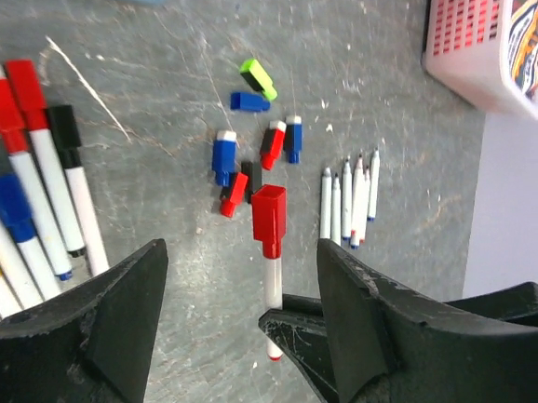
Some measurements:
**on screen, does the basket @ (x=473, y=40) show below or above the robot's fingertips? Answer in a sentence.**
The basket @ (x=473, y=40) appears above the robot's fingertips in the camera image.

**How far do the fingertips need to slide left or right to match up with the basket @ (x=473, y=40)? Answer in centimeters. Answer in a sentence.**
Measured left/right from the fingertips, the basket @ (x=473, y=40) sits 27.6cm right.

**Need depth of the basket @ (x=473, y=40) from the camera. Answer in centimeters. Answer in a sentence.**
The basket @ (x=473, y=40) appears at a camera distance of 42.8cm.

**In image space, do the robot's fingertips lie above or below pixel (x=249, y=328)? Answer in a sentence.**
The robot's fingertips appear above pixel (x=249, y=328) in the shot.

